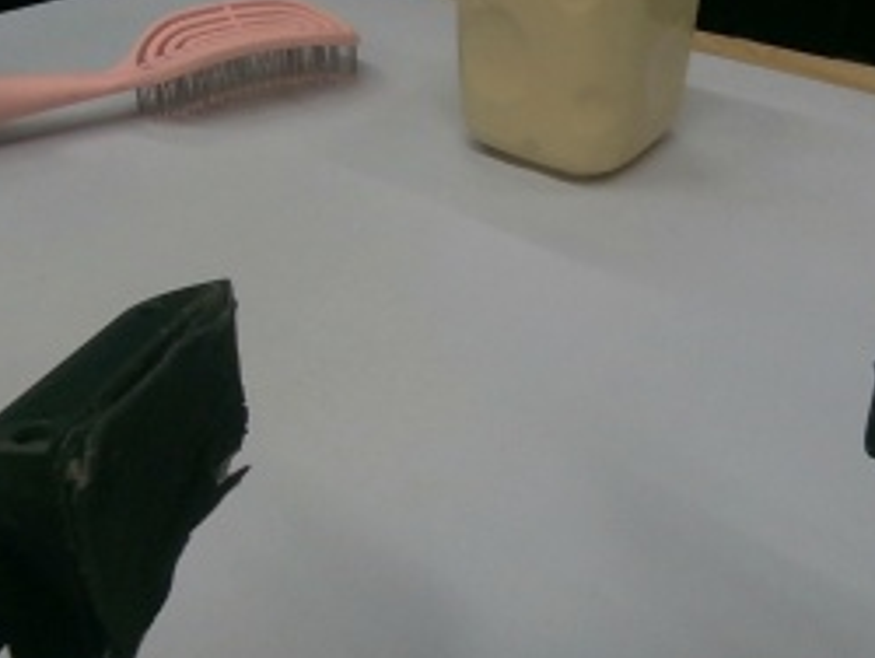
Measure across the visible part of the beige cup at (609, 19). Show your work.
Actual size ≈ 9.6 cm
Edges: (460, 19), (694, 19)
Apparent size = 694 − 460 = 234 px
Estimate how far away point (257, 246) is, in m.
0.287
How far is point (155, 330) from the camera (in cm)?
7.8
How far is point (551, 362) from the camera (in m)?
0.233
